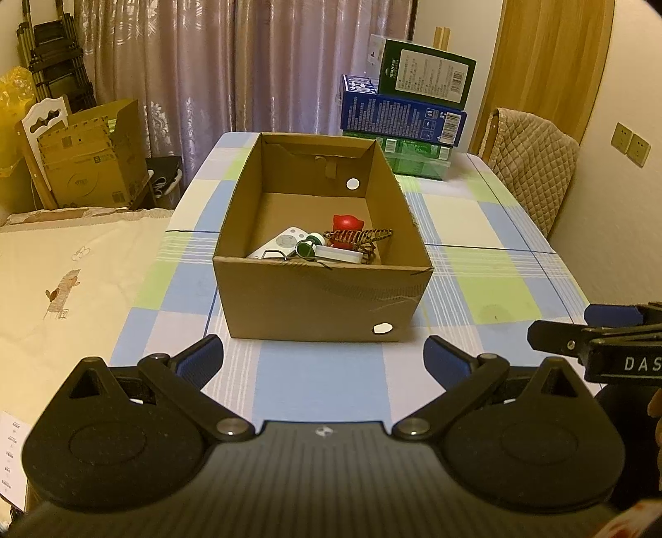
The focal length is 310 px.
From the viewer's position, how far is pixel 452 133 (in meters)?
0.621

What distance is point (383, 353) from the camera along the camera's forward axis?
36.5 centimetres

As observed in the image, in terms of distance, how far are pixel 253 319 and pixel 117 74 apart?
1821 millimetres

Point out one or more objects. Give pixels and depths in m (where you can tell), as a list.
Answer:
- white remote (281, 244): 0.467 m
- white flat case (337, 255)
- red figurine (346, 224): 0.482 m
- quilted cover (534, 174): 0.843 m
- bed (70, 282): 0.708 m
- open cardboard box (315, 302): 0.311 m

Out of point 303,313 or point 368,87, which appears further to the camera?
point 368,87

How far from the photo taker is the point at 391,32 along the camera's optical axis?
1.253m

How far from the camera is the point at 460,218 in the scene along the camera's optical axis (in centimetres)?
60.3

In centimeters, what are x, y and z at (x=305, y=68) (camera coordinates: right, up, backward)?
(-9.9, 100.5, -137.3)

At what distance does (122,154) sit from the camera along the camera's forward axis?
37.60 inches

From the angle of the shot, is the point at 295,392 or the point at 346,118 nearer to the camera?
the point at 295,392

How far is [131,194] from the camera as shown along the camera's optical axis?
3.539 ft

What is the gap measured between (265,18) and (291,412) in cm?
161.0

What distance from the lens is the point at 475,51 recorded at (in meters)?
0.733

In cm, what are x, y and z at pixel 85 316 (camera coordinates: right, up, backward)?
(-63.4, -14.4, -63.2)

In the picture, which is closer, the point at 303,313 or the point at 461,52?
the point at 303,313

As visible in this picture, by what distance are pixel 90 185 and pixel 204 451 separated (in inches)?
52.12

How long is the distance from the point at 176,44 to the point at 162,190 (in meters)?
0.810

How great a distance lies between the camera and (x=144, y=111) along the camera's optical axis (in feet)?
4.672
